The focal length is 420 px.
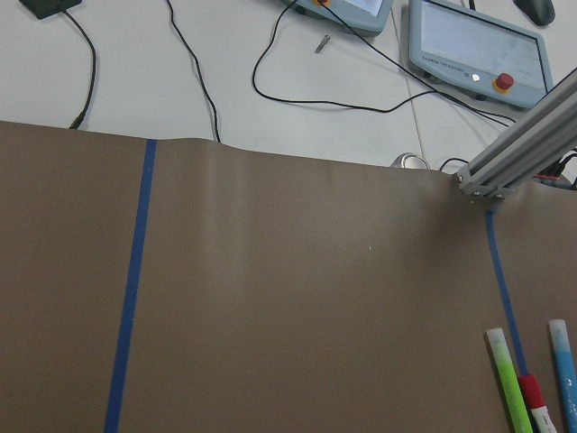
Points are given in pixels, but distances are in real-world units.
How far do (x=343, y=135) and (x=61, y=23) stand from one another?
14.84 inches

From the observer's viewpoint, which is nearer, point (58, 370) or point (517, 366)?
point (58, 370)

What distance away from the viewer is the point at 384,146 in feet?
1.823

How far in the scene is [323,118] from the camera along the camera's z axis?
21.78 inches

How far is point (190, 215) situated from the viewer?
0.392m

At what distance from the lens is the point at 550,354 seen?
436 millimetres

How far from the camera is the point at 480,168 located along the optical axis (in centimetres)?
45.1

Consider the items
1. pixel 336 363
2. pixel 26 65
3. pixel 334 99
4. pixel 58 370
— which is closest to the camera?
pixel 58 370

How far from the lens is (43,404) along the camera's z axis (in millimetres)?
323

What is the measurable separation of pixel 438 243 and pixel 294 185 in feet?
0.543

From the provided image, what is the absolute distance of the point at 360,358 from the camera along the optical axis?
39.1 centimetres

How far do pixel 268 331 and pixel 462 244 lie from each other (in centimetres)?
22.9

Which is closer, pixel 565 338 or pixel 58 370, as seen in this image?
pixel 58 370

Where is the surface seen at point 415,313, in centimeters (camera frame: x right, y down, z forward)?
(12.6, 9.4, 41.5)

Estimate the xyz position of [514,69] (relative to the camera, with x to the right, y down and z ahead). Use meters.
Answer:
(0.386, -0.255, 0.714)

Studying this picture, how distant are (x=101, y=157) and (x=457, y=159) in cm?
45.5

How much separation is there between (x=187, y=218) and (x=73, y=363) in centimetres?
15.0

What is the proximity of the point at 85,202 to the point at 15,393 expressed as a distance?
16.1 cm

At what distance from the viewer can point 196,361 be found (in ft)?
1.174

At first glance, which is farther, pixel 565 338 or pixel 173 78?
pixel 173 78

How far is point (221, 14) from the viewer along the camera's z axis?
59.4 centimetres

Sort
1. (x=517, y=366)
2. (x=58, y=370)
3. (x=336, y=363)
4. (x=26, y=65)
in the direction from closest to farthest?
(x=58, y=370), (x=336, y=363), (x=517, y=366), (x=26, y=65)

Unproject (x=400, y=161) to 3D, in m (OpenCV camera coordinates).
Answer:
(0.139, -0.070, 0.519)
